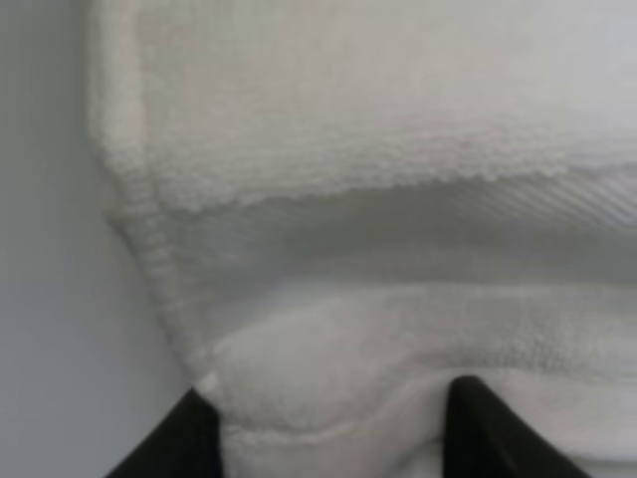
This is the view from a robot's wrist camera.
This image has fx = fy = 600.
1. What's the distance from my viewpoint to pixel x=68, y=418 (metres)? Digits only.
0.127
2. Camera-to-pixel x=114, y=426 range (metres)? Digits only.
0.127
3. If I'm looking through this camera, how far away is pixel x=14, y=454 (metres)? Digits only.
0.131
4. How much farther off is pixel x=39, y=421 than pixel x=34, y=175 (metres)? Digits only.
0.020
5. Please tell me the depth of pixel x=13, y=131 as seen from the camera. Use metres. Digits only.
0.105
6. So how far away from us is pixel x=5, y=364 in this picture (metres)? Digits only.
0.123
